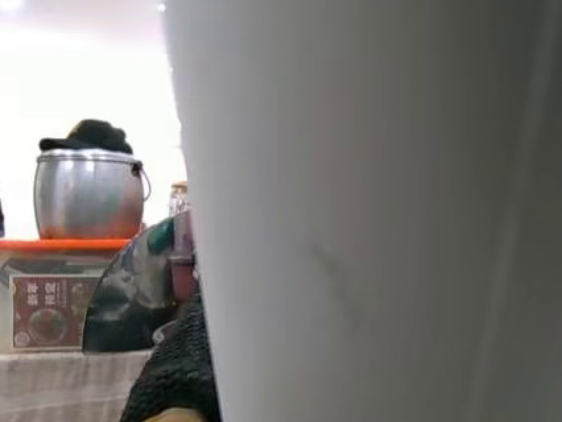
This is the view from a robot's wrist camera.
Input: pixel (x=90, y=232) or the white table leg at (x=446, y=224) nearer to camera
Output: the white table leg at (x=446, y=224)
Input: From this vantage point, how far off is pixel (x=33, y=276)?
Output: about 104.2 cm
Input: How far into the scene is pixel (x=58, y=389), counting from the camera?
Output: about 100.1 cm
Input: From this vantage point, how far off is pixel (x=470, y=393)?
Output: about 5.5 cm
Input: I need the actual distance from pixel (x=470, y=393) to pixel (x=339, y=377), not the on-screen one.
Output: about 1.4 cm
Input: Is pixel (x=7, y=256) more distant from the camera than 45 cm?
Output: yes
